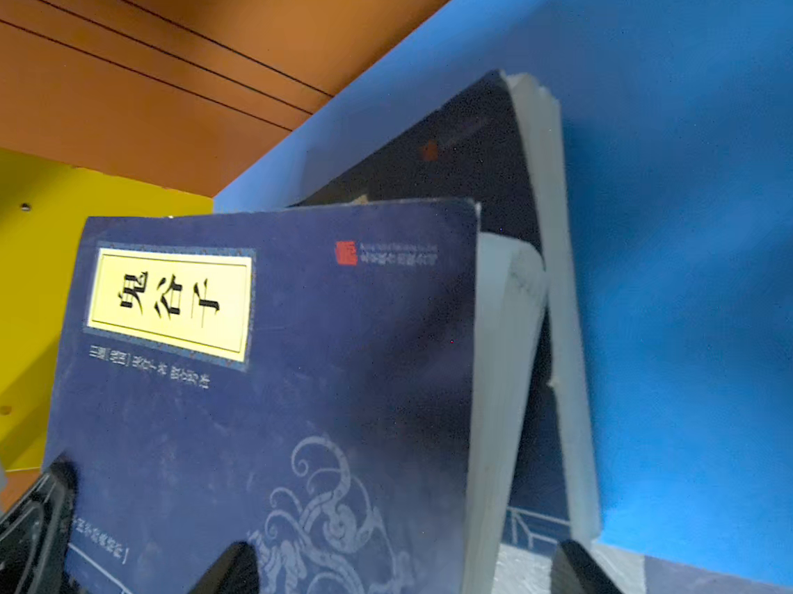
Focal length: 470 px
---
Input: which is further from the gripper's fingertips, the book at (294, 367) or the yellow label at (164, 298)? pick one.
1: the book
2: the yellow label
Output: 2
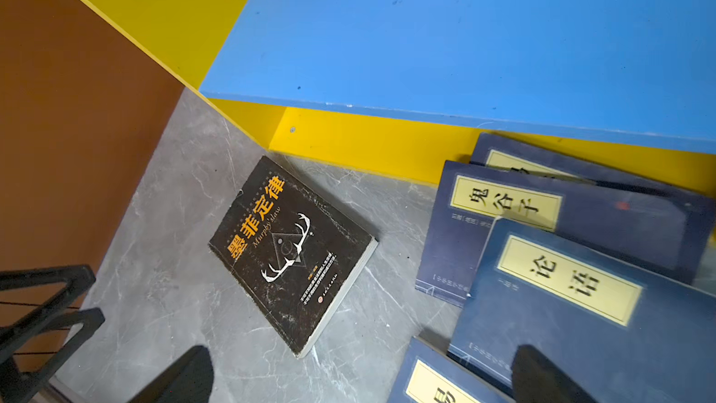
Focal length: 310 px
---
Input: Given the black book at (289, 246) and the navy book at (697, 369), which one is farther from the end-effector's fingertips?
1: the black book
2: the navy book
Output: 1
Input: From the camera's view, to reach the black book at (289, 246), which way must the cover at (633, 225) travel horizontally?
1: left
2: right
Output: 1
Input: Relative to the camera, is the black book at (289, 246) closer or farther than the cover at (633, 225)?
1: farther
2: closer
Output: 1
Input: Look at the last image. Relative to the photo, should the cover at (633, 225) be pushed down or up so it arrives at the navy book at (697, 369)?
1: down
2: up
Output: 1
